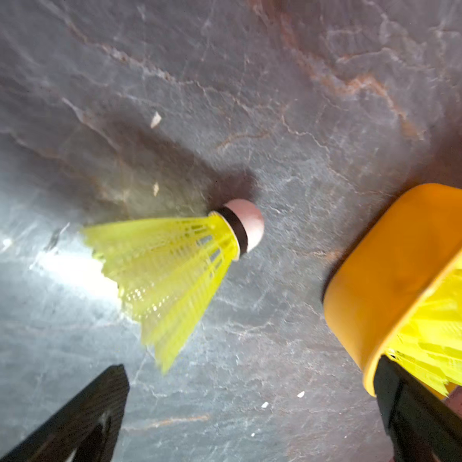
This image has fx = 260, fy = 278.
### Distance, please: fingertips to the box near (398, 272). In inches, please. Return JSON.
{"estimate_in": 4.8}

